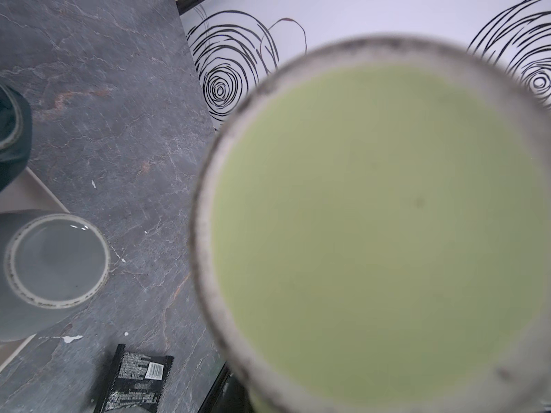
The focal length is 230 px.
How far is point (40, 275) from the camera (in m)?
0.126
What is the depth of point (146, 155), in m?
0.351
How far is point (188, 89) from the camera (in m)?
0.503
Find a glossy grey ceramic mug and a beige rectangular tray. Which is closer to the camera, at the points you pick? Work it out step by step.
Glossy grey ceramic mug: at (29, 260), depth: about 12.2 cm
Beige rectangular tray: at (38, 198), depth: about 21.4 cm
Depths: 12.2 < 21.4
Answer: glossy grey ceramic mug
